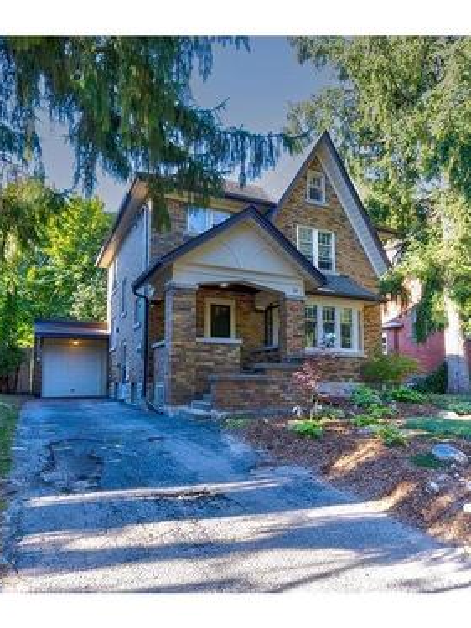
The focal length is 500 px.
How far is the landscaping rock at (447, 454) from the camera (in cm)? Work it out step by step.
Endpoints: (430, 450), (468, 457)
Physical span: about 37.2 cm
Span in the image = sqrt((468 - 430)^2 + (457 - 450)^2) = 39 px
Distance = focal length * physical span / span in the image = 500 * 37.2 / 39 = 476.9 cm
